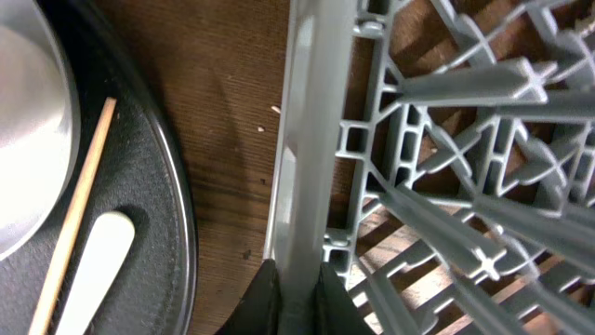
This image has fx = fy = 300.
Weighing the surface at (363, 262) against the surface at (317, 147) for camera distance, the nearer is the surface at (317, 147).
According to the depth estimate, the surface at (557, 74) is 16.5 cm from the camera.
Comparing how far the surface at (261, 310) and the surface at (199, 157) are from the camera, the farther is the surface at (199, 157).
